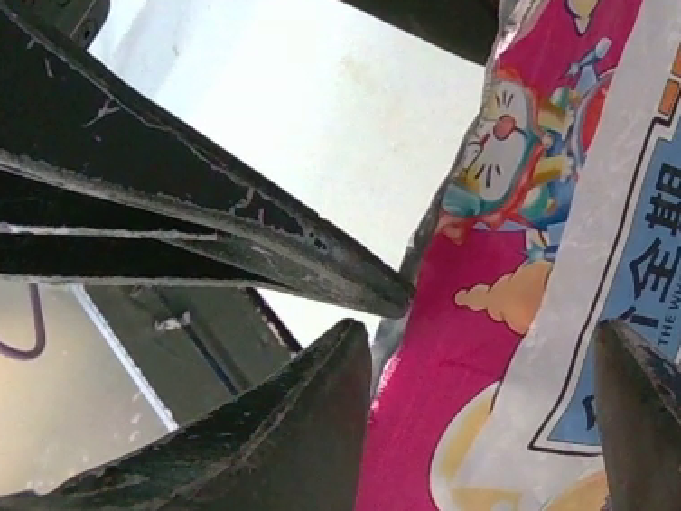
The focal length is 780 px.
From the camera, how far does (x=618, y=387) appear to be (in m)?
0.111

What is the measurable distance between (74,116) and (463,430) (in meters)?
0.103

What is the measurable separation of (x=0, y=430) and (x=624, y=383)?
730 millimetres

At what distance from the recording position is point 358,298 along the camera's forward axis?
14.4 centimetres

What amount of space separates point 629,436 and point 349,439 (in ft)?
0.151

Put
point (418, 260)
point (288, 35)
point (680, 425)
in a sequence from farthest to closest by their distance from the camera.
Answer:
point (288, 35), point (418, 260), point (680, 425)

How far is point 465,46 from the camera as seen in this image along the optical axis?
16.5 cm

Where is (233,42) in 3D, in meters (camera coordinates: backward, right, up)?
(-0.577, -0.074, 0.153)

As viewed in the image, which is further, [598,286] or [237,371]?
[237,371]

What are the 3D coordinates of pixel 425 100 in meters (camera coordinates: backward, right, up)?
(-0.489, 0.055, 0.098)

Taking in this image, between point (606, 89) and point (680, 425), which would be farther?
point (606, 89)

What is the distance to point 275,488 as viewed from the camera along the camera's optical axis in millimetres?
87

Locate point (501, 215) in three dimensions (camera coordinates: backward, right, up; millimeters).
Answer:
(-148, 31, 8)

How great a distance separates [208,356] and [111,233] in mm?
473

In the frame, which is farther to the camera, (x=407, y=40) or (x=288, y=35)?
(x=288, y=35)

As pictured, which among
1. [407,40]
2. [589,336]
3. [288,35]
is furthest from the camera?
[288,35]

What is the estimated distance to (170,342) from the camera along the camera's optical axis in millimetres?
617

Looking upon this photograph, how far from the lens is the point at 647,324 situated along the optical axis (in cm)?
17.5

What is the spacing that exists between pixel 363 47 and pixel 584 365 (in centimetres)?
38.3

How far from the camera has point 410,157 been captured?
1.629ft

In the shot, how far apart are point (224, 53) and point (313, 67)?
80mm

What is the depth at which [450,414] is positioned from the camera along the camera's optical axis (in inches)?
6.42

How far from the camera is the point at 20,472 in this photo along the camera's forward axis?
730 mm
